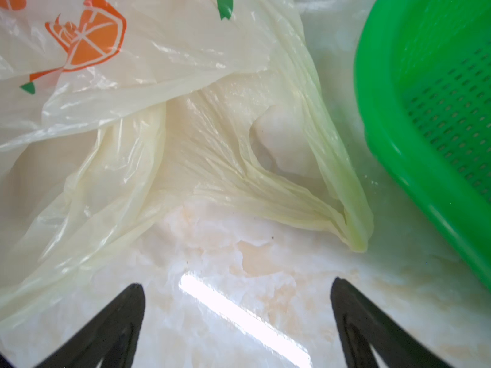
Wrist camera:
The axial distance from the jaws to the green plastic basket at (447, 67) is 5.0 in.
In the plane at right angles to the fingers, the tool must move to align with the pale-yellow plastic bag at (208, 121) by 1.2 in to the left and 1.7 in up.
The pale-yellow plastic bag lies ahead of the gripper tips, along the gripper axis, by 5.6 in.
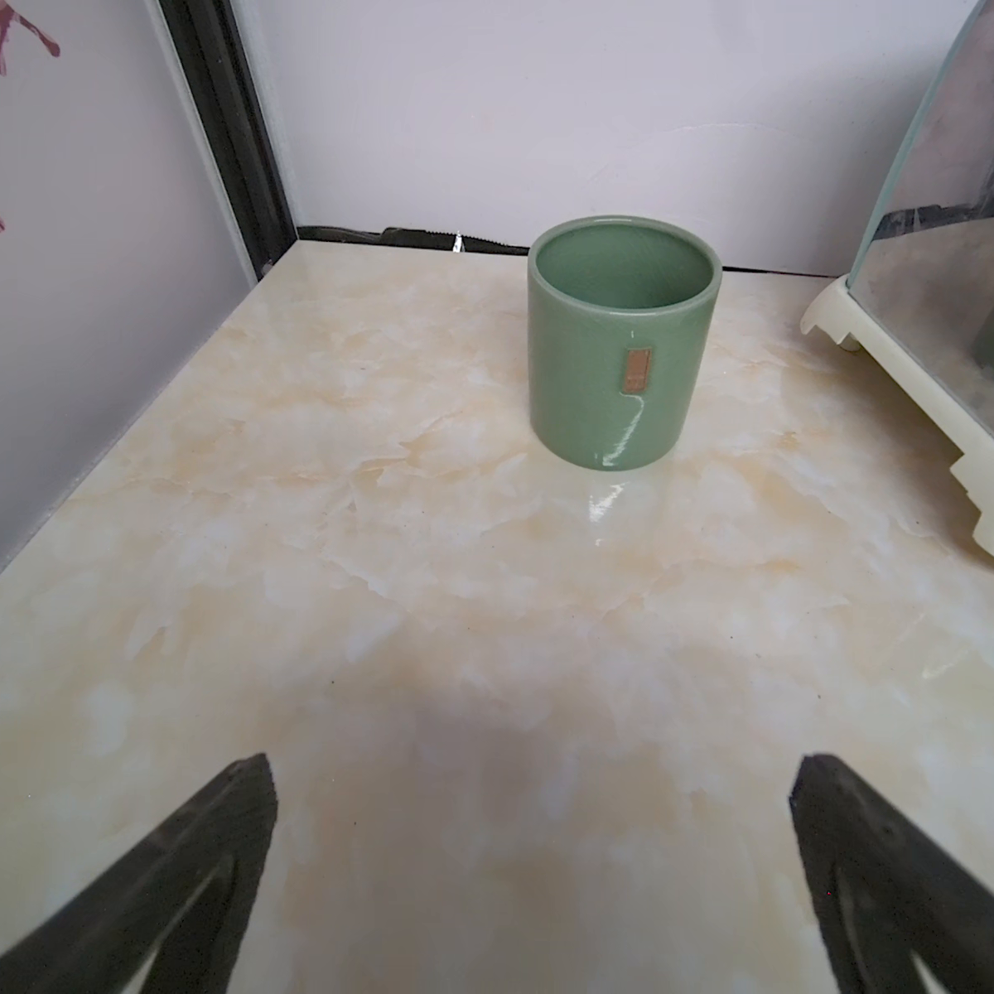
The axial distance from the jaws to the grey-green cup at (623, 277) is 8.3 in.
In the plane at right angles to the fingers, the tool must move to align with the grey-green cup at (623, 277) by 1.8 in to the right and 1.9 in up.
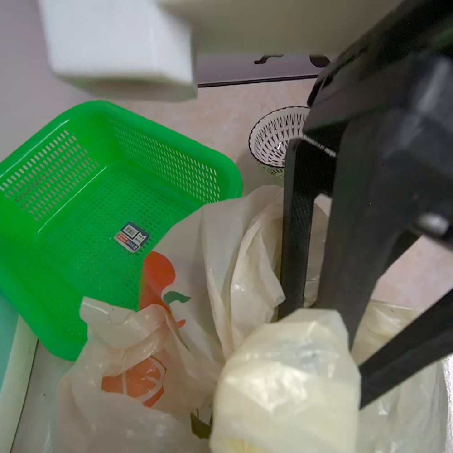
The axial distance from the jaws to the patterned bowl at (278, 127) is 17.2 in.
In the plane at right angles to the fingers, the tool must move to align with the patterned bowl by 1.0 in to the right and 1.9 in up.
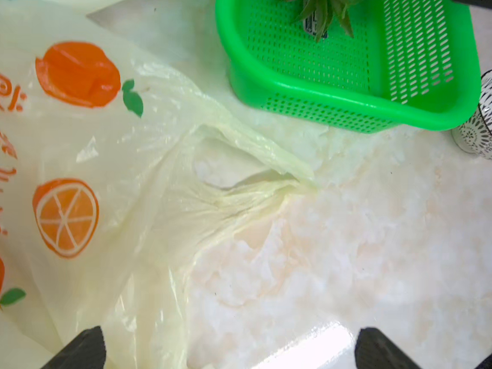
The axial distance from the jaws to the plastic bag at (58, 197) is 4.3 in.
